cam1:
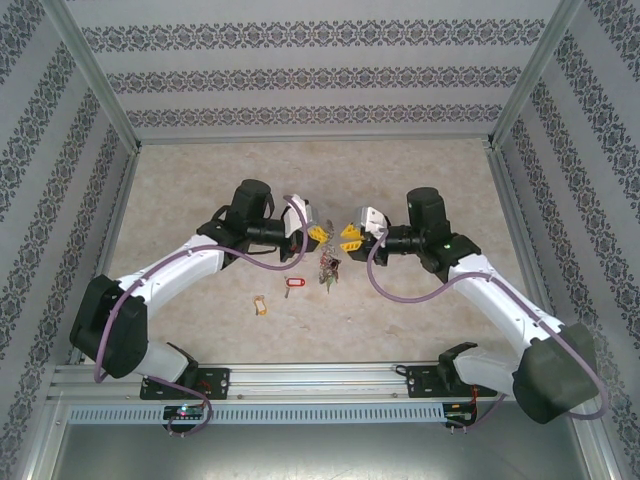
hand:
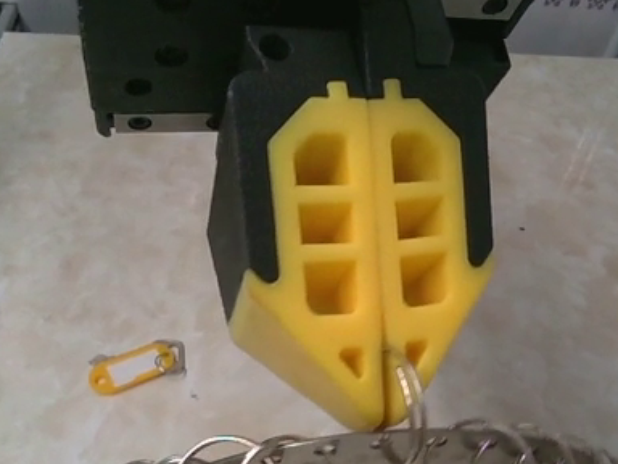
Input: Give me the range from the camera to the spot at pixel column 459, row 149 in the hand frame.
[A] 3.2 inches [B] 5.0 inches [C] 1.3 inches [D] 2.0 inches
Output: [B] 5.0 inches
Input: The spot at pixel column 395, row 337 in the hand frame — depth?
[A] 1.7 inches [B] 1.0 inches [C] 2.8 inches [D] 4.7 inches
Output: [D] 4.7 inches
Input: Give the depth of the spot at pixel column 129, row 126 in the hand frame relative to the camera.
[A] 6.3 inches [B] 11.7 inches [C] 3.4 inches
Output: [A] 6.3 inches
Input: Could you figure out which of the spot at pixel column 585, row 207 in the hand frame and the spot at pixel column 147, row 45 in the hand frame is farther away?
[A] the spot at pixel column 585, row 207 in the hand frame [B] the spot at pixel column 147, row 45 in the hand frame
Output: [A] the spot at pixel column 585, row 207 in the hand frame
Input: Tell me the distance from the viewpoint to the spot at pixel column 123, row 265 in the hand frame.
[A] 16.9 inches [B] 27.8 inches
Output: [A] 16.9 inches
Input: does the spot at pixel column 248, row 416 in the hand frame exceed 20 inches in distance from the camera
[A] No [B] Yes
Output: [A] No
